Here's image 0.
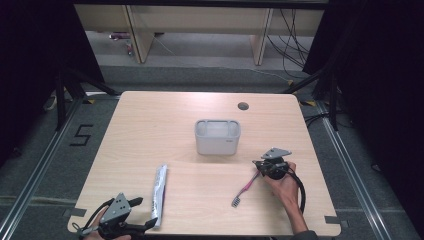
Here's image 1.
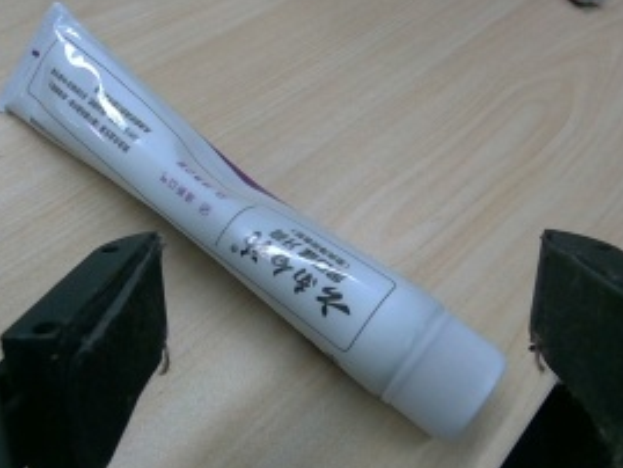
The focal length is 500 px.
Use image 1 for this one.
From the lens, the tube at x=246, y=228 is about 13.3 cm away.
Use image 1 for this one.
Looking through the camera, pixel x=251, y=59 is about 21.8 cm away.
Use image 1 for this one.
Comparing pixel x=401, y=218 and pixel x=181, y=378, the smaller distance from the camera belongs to pixel x=181, y=378.
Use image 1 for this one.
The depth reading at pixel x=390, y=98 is 21.0 cm.
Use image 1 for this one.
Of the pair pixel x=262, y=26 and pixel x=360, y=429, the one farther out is pixel x=262, y=26.
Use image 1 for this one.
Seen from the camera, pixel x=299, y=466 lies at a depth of 12.7 cm.
